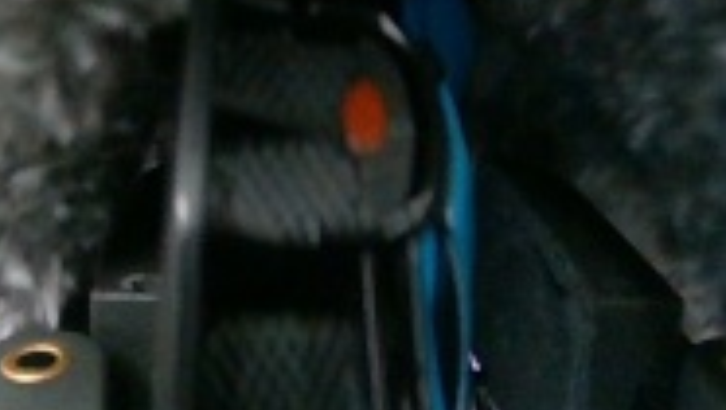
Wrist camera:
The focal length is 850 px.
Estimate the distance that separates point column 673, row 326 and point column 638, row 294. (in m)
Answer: 0.004 m
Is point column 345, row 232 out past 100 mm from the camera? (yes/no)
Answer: no
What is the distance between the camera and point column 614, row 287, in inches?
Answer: 2.9 in
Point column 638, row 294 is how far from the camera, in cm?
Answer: 7.2 cm
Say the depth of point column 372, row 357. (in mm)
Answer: 77 mm
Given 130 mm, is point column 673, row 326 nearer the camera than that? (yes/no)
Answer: yes
